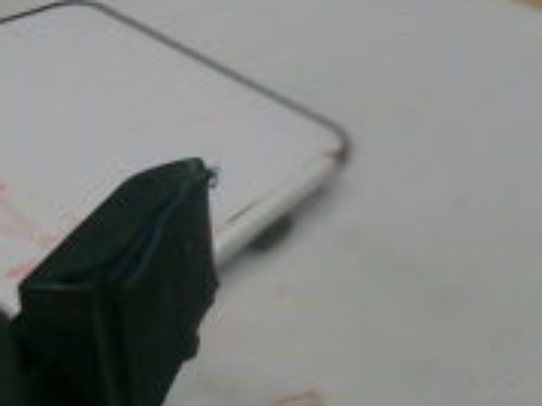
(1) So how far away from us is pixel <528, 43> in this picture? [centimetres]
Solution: Approximately 39.1 centimetres.
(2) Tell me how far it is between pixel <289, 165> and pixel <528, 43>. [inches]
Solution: Straight line: 8.0 inches.
